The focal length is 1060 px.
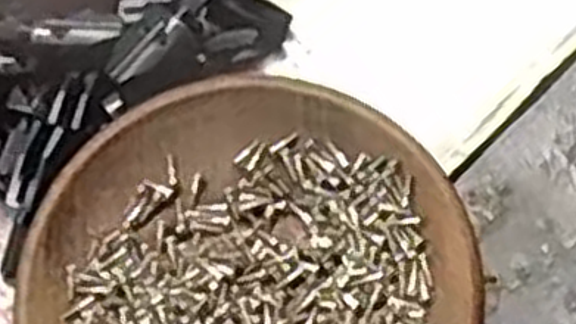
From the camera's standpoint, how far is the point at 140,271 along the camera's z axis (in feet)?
0.922

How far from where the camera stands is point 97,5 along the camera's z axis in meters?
0.305

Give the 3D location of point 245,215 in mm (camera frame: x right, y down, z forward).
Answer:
(-11, 15, 287)

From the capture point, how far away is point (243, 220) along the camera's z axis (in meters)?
0.287

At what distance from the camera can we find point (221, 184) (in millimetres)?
290

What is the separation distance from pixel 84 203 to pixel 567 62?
141 mm

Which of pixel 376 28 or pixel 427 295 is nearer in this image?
pixel 427 295

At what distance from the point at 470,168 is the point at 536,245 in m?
0.029

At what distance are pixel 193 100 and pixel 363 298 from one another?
0.232 ft

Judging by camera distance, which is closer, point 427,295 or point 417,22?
point 427,295

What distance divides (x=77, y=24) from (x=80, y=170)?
0.040 m

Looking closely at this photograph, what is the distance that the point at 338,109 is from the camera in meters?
0.288

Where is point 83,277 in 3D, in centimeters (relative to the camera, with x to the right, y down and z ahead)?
(-5.3, 3.0, 27.9)

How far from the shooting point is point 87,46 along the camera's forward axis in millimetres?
292

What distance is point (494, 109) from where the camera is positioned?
11.71 inches

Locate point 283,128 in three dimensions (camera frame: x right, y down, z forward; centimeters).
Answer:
(-0.1, -0.9, 29.1)

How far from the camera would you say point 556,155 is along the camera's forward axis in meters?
0.297

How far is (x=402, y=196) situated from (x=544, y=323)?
51 mm

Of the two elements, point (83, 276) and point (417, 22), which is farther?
point (417, 22)

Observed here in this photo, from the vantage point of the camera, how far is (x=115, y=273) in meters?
0.280

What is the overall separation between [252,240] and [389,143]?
45 millimetres
